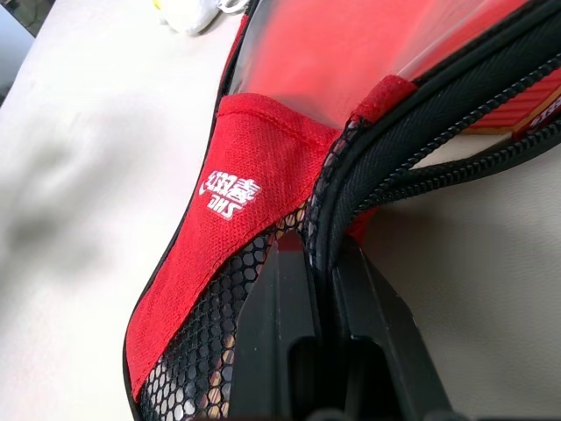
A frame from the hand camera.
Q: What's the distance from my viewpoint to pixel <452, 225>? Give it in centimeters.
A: 11.1
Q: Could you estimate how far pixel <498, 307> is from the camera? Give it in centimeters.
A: 9.9
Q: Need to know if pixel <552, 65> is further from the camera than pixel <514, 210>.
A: no
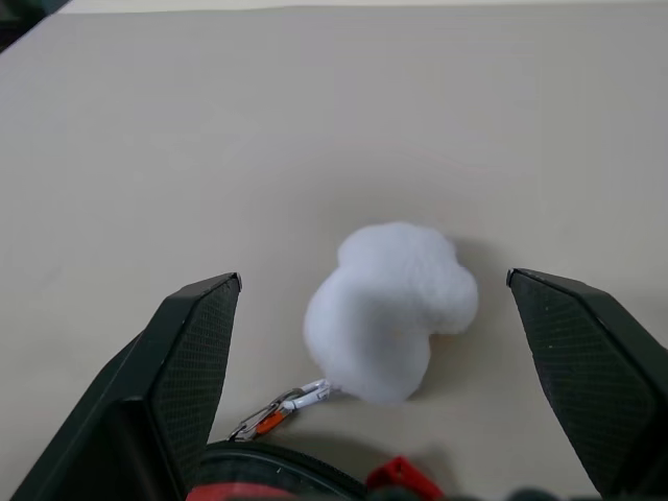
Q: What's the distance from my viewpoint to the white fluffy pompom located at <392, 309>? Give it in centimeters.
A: 14.4
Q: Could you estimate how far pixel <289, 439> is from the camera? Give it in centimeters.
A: 15.8
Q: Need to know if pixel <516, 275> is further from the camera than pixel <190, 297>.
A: yes
